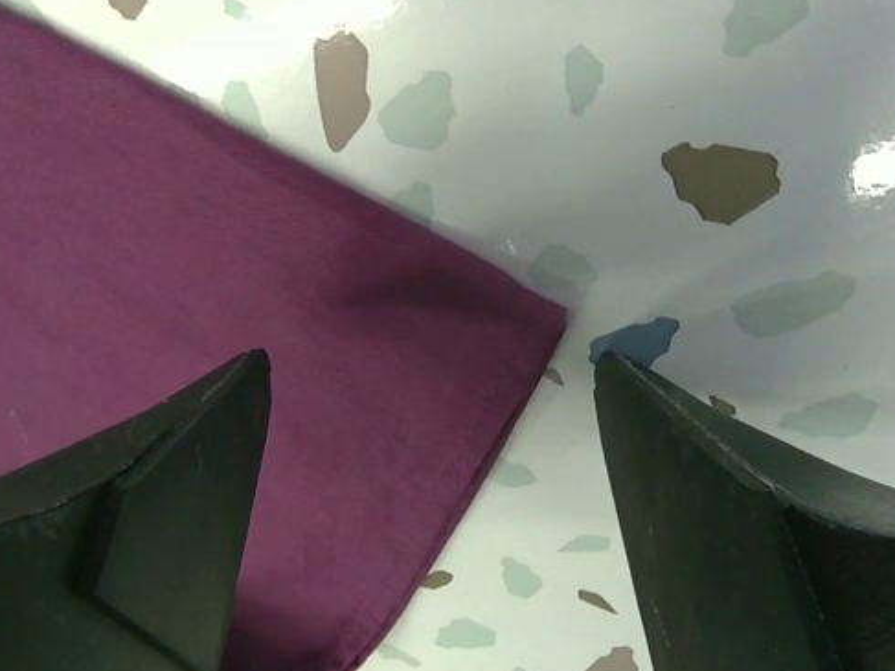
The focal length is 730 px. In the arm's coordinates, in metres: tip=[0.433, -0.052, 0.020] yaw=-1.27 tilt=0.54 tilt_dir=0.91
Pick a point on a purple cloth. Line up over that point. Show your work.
Purple cloth: at (67, 243)
Going straight down, the gripper lands at: (451, 342)
Offset right in the image ≈ -0.106 m
Offset up in the image ≈ 0.010 m
Image right, in the arm's axes = (cos(yaw), sin(yaw)) = (cos(-1.27), sin(-1.27)) = (0.296, -0.955)
Image up, in the arm's axes = (-sin(yaw), cos(yaw)) = (0.955, 0.296)
Move = offset right · image right + offset up · image up = -0.106 · (0.296, -0.955) + 0.010 · (0.955, 0.296) = (-0.022, 0.104) m
Target = tip + move = (0.433, -0.052) + (-0.022, 0.104) = (0.411, 0.052) m
Distance to move = √((-0.022)² + 0.104²) = 0.106 m
Lined up before the move (within 0.02 m)? 0.106 ≥ 0.02, so no
